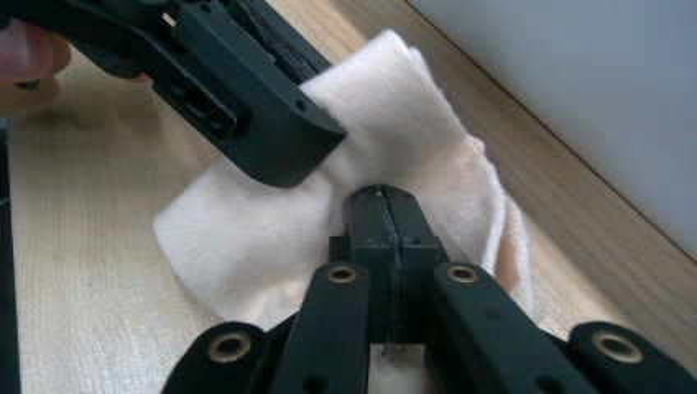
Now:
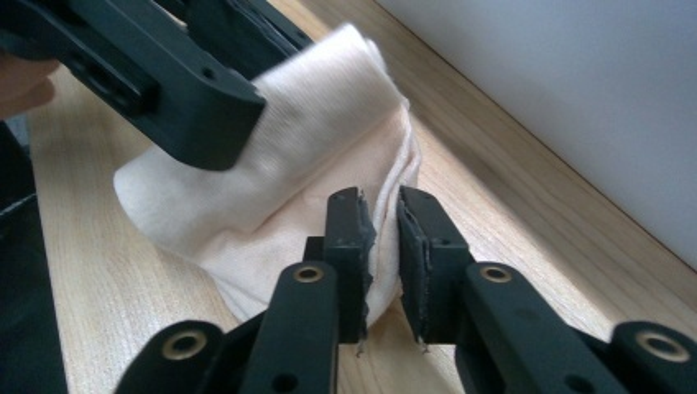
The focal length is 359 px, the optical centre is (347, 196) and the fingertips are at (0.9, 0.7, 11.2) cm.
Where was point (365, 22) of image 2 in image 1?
[397, 24]
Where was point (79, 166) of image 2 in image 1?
[65, 165]
